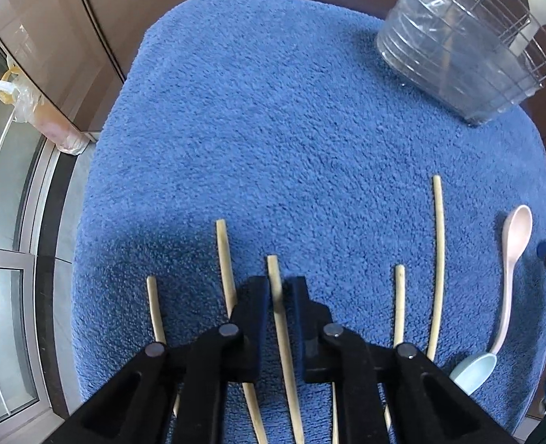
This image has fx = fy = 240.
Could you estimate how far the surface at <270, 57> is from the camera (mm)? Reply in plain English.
The distance from the camera to the surface at <270, 57> is 147 mm.
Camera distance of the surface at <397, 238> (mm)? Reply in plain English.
The range from the camera to the surface at <397, 238> is 134 mm.
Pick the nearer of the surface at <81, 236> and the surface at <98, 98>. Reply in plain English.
Between the surface at <81, 236> and the surface at <98, 98>, the one more in the foreground is the surface at <81, 236>.
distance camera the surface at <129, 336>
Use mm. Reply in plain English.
The distance between the camera and the surface at <129, 336> comes out to 109 mm.
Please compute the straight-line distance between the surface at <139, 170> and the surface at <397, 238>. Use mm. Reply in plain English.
The distance from the surface at <139, 170> to the surface at <397, 238> is 160 mm.
